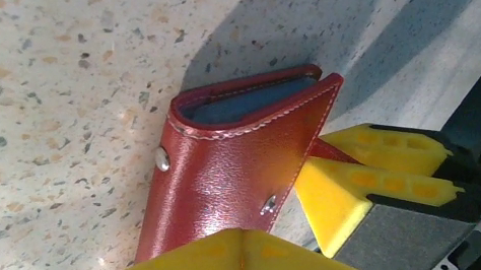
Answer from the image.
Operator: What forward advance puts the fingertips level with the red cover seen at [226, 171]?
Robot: 2.7 centimetres
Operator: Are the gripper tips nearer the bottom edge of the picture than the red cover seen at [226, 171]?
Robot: yes
